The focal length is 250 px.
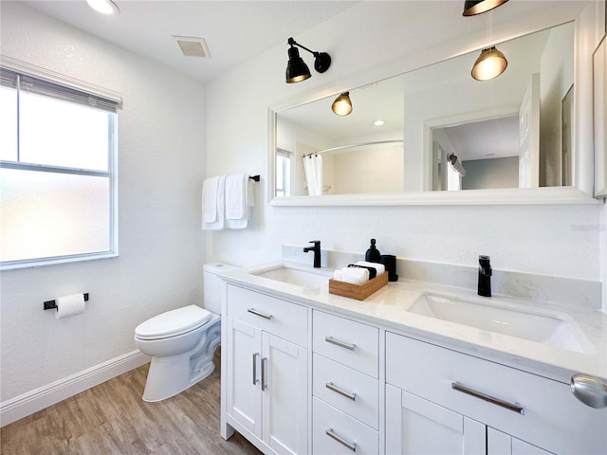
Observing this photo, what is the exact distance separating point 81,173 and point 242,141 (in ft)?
3.73

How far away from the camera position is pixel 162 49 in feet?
6.16

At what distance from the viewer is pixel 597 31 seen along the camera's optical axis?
2.84ft

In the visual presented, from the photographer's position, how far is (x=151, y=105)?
2.03 metres

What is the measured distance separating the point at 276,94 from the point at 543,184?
1600 millimetres

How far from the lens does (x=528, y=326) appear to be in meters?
0.88

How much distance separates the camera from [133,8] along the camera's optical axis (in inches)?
58.6

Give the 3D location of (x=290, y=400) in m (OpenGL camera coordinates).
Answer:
(-0.05, -0.73, -1.07)

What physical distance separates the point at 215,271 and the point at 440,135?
1.77 meters

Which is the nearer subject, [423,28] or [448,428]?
[448,428]

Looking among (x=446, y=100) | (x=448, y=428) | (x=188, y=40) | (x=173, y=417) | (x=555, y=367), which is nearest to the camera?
(x=555, y=367)

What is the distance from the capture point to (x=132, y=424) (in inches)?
56.2

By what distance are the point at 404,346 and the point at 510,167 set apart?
34.3 inches

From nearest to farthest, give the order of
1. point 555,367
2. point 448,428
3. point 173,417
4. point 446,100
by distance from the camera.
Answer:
point 555,367
point 448,428
point 446,100
point 173,417

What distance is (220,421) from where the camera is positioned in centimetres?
143

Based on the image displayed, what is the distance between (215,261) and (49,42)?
5.97 feet

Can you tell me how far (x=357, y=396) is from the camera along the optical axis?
34.4 inches

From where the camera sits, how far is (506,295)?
104 cm

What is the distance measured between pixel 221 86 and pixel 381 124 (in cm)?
159

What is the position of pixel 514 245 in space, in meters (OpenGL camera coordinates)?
(0.88, -0.08, -1.04)

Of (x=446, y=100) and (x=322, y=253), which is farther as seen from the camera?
(x=322, y=253)

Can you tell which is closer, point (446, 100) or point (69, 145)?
point (446, 100)

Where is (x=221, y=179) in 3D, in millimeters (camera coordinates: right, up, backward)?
(-673, 393, -2061)
